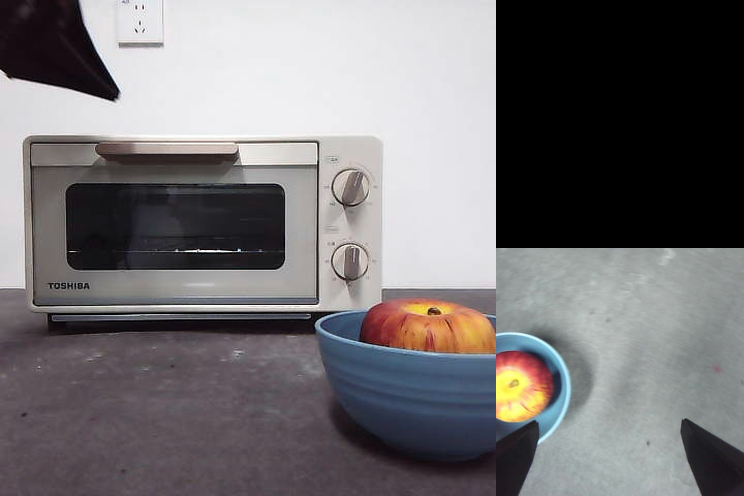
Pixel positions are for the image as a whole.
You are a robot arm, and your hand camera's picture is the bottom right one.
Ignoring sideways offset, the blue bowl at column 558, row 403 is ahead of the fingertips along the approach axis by 0.125 metres.
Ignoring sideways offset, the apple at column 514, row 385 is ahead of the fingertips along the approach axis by 0.099 metres.
